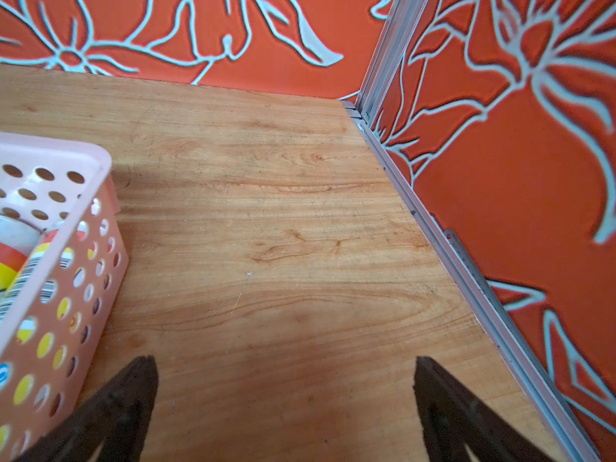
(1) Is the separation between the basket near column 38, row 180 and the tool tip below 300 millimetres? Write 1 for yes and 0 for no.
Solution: 1
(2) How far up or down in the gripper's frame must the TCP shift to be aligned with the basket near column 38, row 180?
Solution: up 45 millimetres
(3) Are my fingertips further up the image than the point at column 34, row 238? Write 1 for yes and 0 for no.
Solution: 0
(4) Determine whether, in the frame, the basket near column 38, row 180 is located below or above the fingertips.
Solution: above
